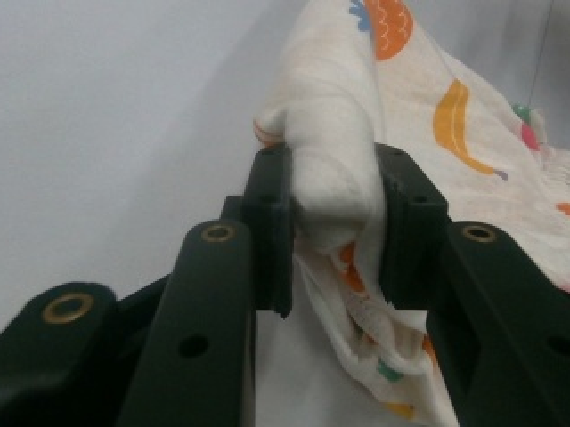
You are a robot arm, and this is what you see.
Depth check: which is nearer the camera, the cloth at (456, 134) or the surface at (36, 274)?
The surface at (36, 274)
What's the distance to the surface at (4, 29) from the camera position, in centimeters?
12.6 centimeters
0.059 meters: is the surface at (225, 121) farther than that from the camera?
Yep
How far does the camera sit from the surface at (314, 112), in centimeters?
9.4 centimeters
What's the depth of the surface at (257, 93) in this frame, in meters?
0.147 meters
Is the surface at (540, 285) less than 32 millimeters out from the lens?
Nope
